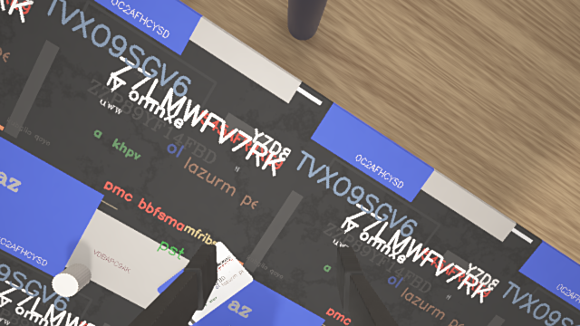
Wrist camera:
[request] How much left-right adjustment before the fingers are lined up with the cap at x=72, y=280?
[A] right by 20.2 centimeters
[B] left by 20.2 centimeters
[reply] B
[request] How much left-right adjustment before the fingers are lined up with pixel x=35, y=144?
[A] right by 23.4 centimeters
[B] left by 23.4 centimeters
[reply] B
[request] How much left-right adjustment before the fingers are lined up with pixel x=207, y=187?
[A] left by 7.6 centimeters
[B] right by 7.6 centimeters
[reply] A
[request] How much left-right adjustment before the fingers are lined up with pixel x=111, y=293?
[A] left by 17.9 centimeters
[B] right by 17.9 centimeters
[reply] A
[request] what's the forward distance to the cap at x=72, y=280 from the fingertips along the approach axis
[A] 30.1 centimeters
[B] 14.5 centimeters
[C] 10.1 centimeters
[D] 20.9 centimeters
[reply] C
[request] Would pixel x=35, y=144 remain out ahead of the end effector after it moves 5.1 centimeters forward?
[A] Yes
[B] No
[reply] A
